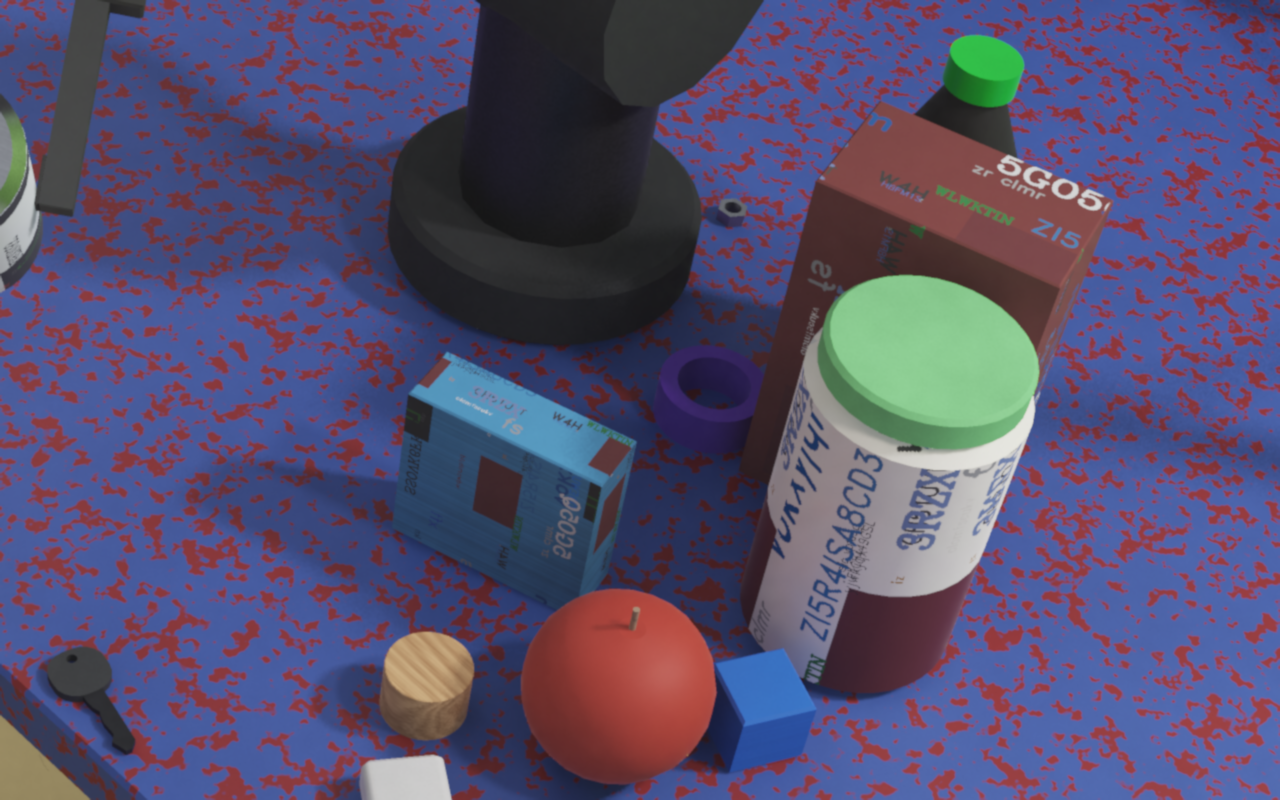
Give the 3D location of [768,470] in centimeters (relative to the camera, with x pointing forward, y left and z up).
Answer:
(96.6, -5.4, -3.0)

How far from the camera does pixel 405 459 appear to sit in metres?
0.892

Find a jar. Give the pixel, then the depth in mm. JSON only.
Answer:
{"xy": [888, 481], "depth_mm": 811}

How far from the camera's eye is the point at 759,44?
1.205 meters

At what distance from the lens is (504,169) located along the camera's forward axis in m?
0.987

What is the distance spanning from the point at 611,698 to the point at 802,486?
0.107 metres

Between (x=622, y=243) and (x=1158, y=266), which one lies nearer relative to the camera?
(x=622, y=243)

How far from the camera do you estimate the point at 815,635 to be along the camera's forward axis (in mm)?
874

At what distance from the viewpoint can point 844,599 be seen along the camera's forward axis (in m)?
0.856

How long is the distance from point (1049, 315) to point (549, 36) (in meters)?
0.228

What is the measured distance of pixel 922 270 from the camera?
0.868m

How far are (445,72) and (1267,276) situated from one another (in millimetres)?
418

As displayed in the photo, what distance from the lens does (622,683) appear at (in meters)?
0.805

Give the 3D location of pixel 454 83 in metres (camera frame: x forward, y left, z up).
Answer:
(1.140, 0.092, 0.157)

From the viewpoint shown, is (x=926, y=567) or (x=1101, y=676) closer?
(x=926, y=567)

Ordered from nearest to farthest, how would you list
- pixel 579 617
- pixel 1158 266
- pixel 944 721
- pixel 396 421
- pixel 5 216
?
pixel 5 216 → pixel 579 617 → pixel 944 721 → pixel 396 421 → pixel 1158 266

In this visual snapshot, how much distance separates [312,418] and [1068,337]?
14.05 inches

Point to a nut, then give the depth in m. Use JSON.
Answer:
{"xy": [731, 212], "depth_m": 1.100}

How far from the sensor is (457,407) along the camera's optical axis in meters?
0.867
